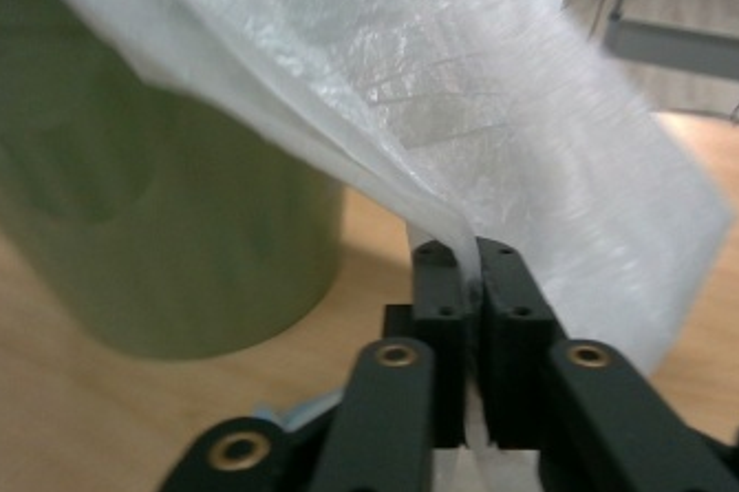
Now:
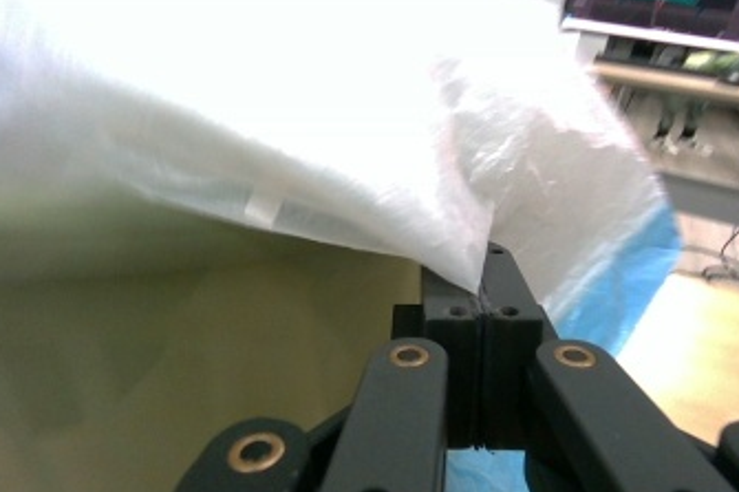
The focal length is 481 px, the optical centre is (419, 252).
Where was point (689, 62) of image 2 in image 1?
out of view
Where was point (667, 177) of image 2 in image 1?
[681, 33]
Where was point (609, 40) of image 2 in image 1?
out of view
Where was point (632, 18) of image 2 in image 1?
out of view
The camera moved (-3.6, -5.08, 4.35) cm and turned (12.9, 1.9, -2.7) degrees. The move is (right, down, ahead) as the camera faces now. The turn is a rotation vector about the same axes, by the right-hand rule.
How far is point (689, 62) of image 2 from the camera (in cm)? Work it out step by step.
Match in image 1: out of view, so can't triangulate
Depth ≈ 158.4 cm
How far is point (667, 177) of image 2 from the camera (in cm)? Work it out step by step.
Match in image 1: (681, 33)
Lens distortion: small
Without the rotation = (681, 33) rotated by (-12.9, -1.9, 2.7) degrees = (651, 167)
Shift in x = 651 - 667 = -16 px
Pixels from centre = 651 - 419 = 232 px
Depth = (focal length × move right - pixels from centre × move ahead) / shift = (481 × (-3.6) - 232 × 4.35) / (-16) = (-1731.6 - 1009.2) / (-16) = -2740.8 / (-16) = 171.3 cm
